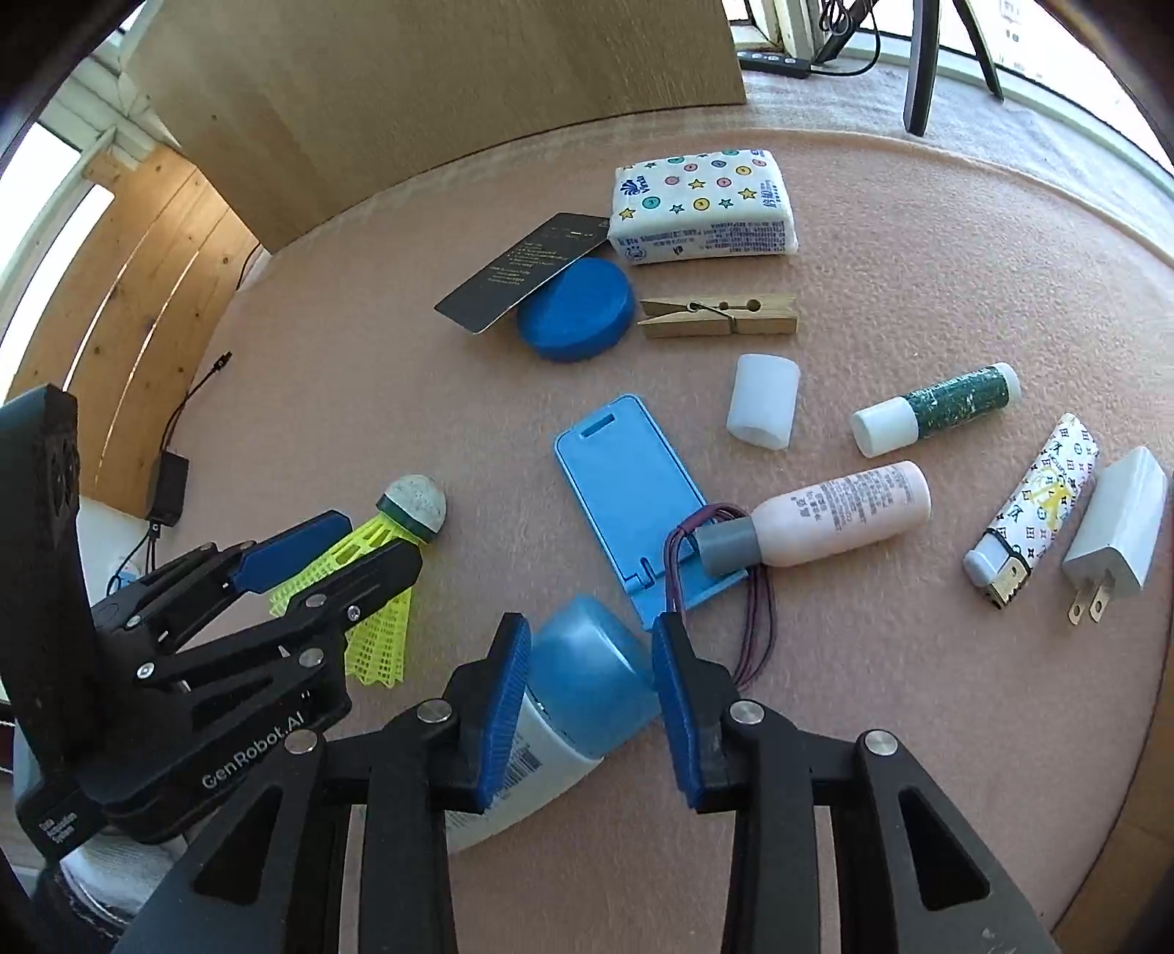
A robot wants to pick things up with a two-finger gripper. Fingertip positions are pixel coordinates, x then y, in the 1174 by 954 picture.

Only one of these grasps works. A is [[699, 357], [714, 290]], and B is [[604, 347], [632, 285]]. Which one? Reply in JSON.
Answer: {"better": "A", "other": "misses"}

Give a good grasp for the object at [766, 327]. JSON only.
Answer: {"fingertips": [[717, 288], [720, 357]]}

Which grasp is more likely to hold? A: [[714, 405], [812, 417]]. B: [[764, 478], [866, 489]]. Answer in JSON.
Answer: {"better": "A", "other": "misses"}

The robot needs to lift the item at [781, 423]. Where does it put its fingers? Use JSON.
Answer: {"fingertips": [[703, 396], [825, 416]]}

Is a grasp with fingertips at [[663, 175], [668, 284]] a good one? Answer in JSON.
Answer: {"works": true}

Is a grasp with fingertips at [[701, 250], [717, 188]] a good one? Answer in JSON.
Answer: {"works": false, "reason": "too_narrow"}

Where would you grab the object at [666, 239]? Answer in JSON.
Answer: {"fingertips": [[608, 247], [801, 216]]}

